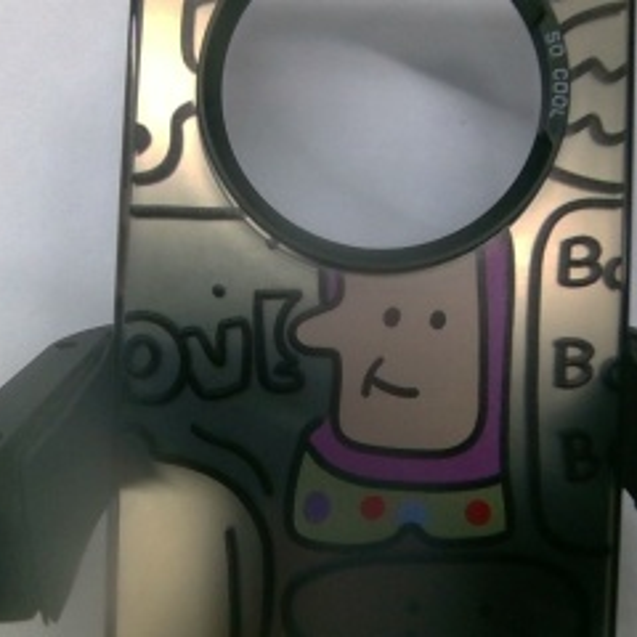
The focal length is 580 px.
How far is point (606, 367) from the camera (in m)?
0.077
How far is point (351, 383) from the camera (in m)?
0.076
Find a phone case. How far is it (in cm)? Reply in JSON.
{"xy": [367, 346], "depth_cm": 7.6}
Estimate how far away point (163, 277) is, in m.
0.077
